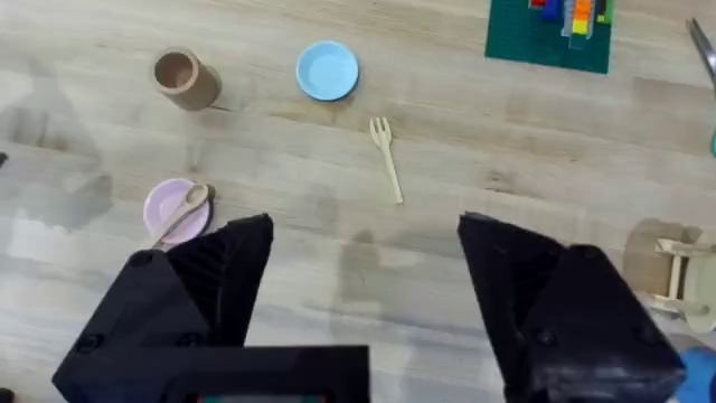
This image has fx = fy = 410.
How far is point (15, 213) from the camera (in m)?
0.506
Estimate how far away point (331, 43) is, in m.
0.523
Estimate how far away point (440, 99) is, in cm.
52.8
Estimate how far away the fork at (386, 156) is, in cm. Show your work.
True size ≈ 11.1 cm
Opposite edges: (377, 117), (398, 202)
Size in pixels = √((398 - 377)² + (202 - 117)²) = 88 px
Depth = focal length × true size / size in pixels = 410 × 11.1 / 88 = 51.7 cm
